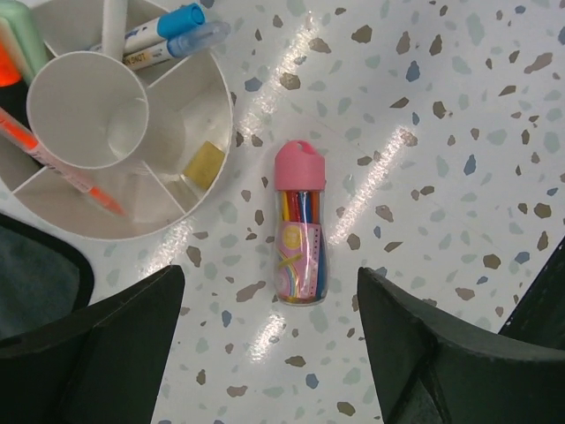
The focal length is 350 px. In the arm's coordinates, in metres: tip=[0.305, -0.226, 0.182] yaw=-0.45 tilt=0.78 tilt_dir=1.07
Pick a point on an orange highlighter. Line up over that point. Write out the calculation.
Orange highlighter: at (18, 96)
Spot straight below the gripper: (267, 230)
Offset right in the picture ≈ -0.142 m
Offset up in the picture ≈ 0.088 m
Picture right, in the arm's axes = (cos(yaw), sin(yaw)) = (cos(-0.45), sin(-0.45)) = (0.900, -0.435)
Picture up, in the arm's axes = (-sin(yaw), cos(yaw)) = (0.435, 0.900)
Move = offset right × picture right + offset up × picture up = -0.142 × (0.900, -0.435) + 0.088 × (0.435, 0.900) = (-0.090, 0.141) m
New position = tip + move = (0.305, -0.226) + (-0.090, 0.141) = (0.215, -0.085) m
Distance to move = √((-0.090)² + 0.141²) = 0.167 m
Already lined up (within 0.02 m)? 0.167 ≥ 0.02, so no
